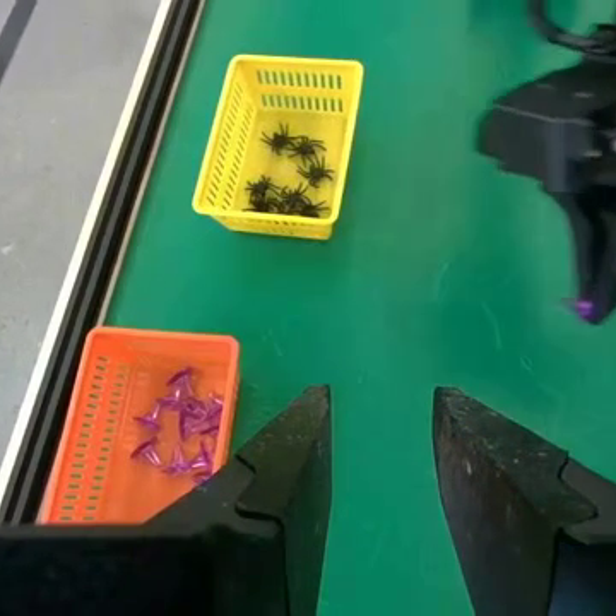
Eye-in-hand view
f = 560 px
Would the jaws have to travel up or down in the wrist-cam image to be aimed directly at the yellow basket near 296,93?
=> up
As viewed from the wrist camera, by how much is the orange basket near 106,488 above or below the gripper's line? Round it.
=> down by 21 cm
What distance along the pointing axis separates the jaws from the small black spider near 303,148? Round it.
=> 42 cm
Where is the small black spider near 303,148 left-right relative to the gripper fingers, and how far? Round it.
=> left by 4 cm
